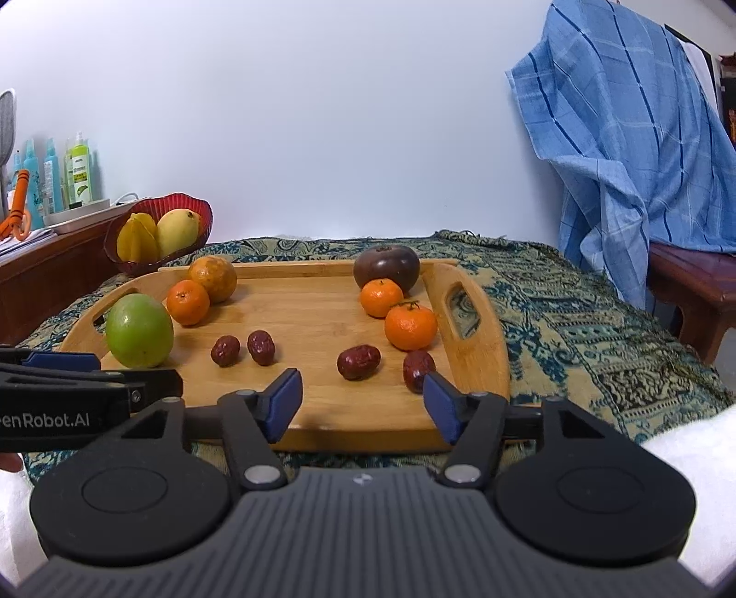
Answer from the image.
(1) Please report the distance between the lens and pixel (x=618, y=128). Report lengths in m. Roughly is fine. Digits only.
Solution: 0.46
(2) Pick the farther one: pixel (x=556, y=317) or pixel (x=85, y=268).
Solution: pixel (x=85, y=268)
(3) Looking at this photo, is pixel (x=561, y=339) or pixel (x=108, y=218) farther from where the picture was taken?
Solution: pixel (x=108, y=218)
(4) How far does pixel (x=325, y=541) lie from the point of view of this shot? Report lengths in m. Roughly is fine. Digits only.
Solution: 0.04
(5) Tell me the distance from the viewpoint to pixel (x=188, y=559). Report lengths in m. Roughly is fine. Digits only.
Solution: 0.03
